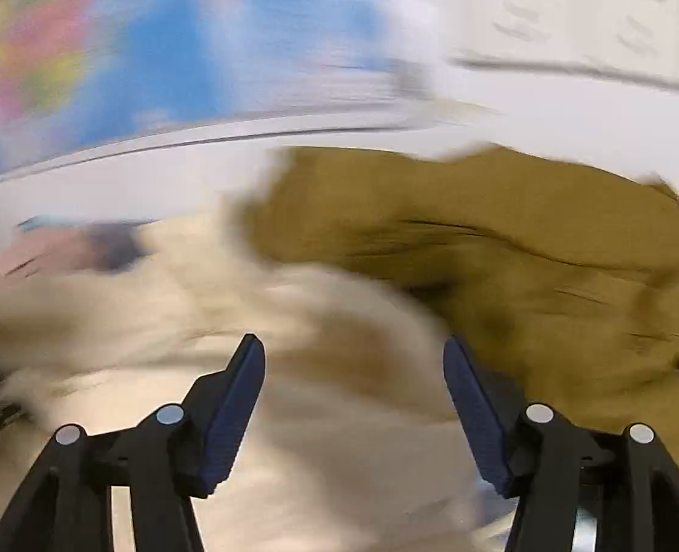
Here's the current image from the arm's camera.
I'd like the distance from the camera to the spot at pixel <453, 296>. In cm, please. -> 23.0 centimeters.
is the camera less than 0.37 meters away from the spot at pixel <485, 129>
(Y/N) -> Y.
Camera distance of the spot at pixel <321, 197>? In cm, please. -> 25.1 centimeters.
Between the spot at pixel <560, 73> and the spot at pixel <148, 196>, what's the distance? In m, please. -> 0.445 meters.
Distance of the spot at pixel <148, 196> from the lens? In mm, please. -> 407 millimeters.
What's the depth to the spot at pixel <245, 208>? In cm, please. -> 30.9 centimeters.
